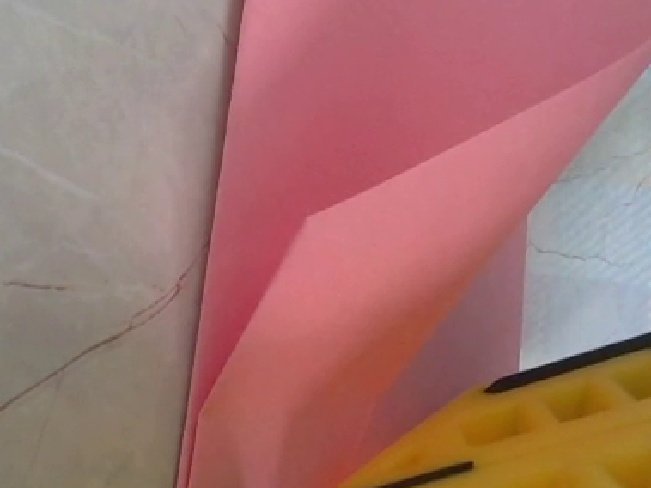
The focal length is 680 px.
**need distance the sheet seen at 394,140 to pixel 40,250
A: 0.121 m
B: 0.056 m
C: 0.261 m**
B

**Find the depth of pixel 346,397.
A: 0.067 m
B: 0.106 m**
B

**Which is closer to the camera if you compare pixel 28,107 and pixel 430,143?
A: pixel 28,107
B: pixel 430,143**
A

